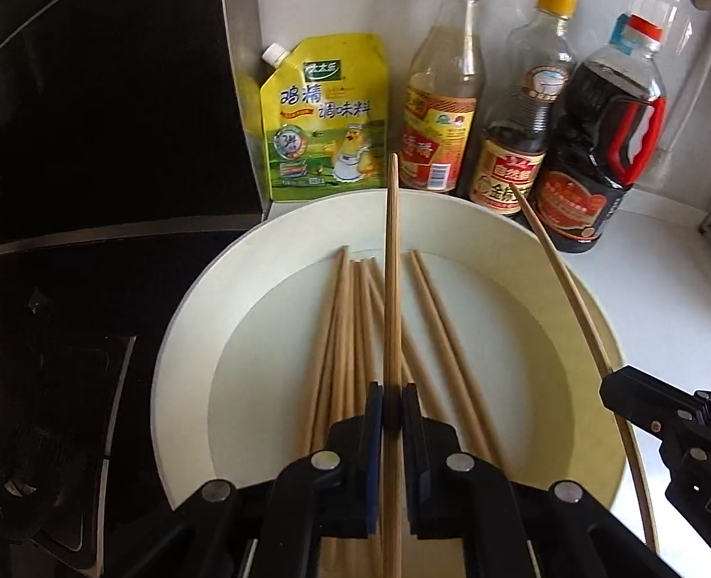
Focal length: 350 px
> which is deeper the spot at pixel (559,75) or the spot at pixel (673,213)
the spot at pixel (673,213)
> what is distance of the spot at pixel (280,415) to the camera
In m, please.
0.215 m
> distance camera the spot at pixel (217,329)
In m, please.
0.232 m
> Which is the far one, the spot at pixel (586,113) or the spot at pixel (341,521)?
the spot at pixel (586,113)
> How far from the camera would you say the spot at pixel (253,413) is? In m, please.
0.216 m
